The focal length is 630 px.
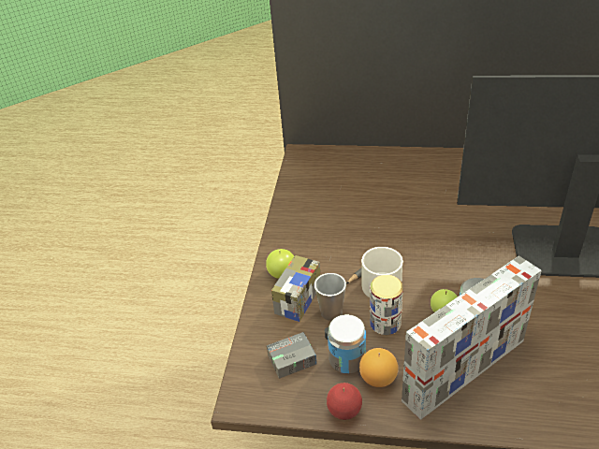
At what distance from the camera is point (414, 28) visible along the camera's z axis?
5.350 ft

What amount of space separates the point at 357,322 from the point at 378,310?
7.2cm

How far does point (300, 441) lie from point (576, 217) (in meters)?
1.280

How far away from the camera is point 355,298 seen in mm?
1424

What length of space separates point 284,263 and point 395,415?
431 millimetres

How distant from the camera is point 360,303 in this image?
141.3 centimetres

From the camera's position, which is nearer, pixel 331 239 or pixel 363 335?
pixel 363 335

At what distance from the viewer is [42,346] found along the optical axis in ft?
8.575

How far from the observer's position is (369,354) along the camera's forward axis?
1.224 m

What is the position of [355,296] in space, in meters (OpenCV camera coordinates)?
(0.126, 0.164, 1.429)

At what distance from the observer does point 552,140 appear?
1299mm

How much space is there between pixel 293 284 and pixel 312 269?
0.060 meters

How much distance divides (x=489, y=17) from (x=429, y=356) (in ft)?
3.098

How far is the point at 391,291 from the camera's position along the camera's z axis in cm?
126.9

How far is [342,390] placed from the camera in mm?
1170

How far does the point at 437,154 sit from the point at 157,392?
138.7cm

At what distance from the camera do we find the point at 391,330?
52.26 inches

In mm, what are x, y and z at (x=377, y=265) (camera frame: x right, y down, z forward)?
(181, 94, 1462)

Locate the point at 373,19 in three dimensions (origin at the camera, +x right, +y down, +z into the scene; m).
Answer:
(0.192, -0.530, 1.629)
